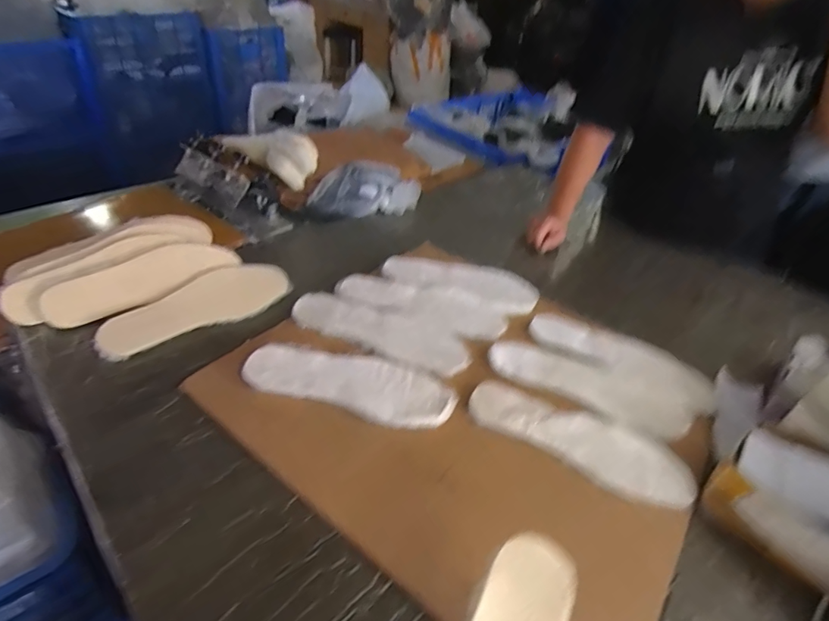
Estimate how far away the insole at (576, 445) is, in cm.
61.3
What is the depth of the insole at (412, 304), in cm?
80.5
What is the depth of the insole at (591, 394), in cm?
68.5
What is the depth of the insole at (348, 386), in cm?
64.7
